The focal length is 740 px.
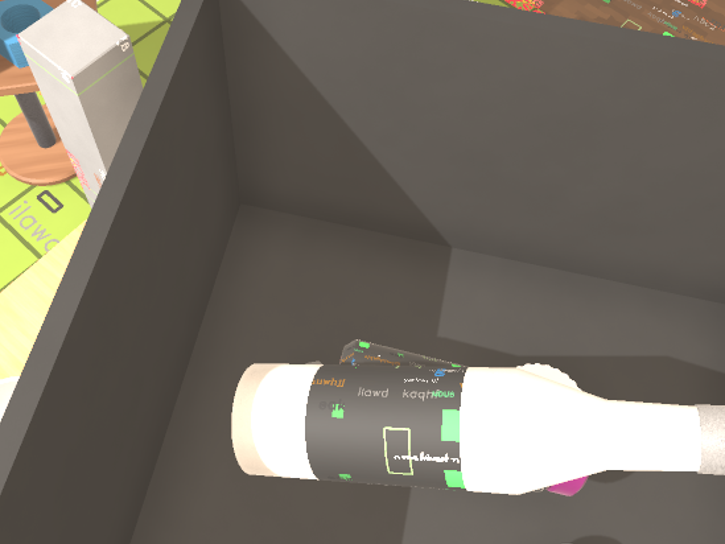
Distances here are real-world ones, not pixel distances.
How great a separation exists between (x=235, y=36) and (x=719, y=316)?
39.8 centimetres

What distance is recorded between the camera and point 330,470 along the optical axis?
36.3 centimetres

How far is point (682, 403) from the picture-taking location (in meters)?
0.531

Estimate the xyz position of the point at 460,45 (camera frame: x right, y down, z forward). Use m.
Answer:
(0.051, -0.119, 0.403)

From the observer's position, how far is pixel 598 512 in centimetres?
48.9

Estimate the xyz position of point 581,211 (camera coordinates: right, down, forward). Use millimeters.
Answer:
(144, -39, 508)

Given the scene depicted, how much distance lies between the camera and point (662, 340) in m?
0.553

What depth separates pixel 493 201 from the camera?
1.692 ft

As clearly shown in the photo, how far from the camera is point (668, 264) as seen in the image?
1.777ft

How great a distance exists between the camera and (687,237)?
1.674 ft

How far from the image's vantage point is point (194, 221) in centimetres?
44.9

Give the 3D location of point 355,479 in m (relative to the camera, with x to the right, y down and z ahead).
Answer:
(-0.003, 0.103, 0.366)

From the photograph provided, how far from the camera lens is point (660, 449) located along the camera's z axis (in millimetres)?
330

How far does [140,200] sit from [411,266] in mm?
264
